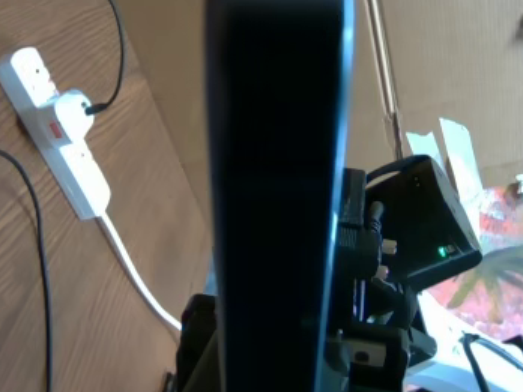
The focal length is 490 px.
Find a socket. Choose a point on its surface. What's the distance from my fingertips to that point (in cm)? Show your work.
Where the fingertips would meet: pixel (271, 353), depth ≈ 9.5 cm
Socket: pixel (42, 105), depth ≈ 51.7 cm
Forward = object depth - fingertip depth = 51.7 - 9.5 = 42.2 cm
Right of the fingertips ≈ -24.7 cm
Down from the fingertips ≈ -11.4 cm
Distance = √(forward² + right² + down²) = √(42.2² + (-24.7)² + (-11.4)²) = 50.2 cm
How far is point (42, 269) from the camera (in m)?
0.502
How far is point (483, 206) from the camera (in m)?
1.063
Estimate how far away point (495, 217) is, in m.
1.078
